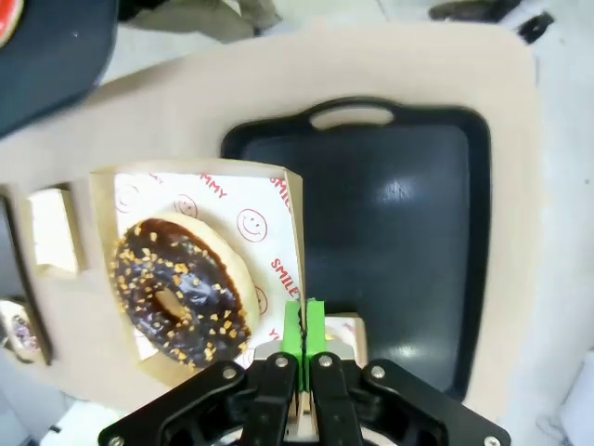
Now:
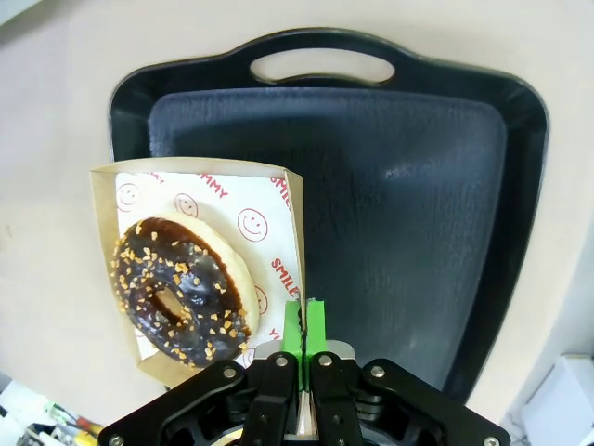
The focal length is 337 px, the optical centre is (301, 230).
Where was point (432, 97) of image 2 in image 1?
[416, 127]
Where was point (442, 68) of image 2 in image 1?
[418, 110]
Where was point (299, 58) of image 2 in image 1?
[336, 114]
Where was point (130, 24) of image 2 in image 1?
[221, 95]
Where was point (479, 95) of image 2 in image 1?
[443, 121]
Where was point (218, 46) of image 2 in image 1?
[285, 110]
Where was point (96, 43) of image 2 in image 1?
[195, 107]
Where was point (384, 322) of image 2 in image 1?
[408, 279]
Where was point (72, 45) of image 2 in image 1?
[175, 108]
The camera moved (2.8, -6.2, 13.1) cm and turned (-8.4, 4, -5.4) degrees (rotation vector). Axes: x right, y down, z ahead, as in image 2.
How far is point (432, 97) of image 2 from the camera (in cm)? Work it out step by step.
Match in image 1: (416, 127)
Lens distortion: too large to triangulate
Depth ~ 18.8 cm
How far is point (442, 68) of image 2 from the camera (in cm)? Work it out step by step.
Match in image 1: (418, 110)
Lens distortion: too large to triangulate
Depth ~ 16.3 cm
